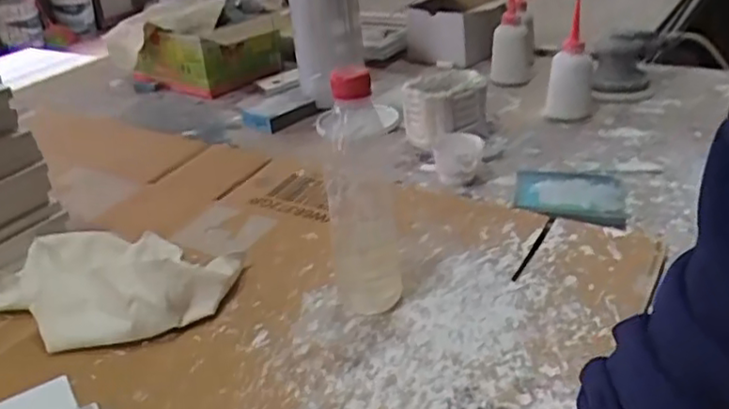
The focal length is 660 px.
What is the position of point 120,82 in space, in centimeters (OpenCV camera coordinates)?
(-43.5, -21.9, 118.6)

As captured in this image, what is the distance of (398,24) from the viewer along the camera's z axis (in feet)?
4.28

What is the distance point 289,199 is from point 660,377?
607 mm

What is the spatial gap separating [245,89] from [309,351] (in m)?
0.71

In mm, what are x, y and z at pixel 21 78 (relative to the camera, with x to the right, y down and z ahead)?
(-1115, -410, 2159)

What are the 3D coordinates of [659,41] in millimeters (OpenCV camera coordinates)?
(457, -253, 1033)

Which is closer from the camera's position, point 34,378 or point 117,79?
point 34,378

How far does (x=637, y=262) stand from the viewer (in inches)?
25.45

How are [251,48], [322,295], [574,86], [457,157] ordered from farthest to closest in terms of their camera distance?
[251,48]
[574,86]
[457,157]
[322,295]

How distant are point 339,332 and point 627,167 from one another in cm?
44.8

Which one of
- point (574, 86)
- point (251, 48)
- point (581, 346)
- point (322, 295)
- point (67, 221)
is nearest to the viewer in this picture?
point (581, 346)

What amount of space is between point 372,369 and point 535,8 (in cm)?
99.2

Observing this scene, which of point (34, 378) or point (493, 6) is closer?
point (34, 378)

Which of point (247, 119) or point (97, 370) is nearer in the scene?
point (97, 370)

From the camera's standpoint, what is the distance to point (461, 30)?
1.24 meters

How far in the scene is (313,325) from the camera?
1.987ft

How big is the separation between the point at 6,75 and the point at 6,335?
1797mm

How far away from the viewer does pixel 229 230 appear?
0.78 meters

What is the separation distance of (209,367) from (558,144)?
0.55 meters

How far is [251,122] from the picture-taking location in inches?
41.45

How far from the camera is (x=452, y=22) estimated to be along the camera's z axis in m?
1.21

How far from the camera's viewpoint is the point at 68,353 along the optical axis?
23.09 inches

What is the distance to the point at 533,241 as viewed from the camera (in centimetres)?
68.9
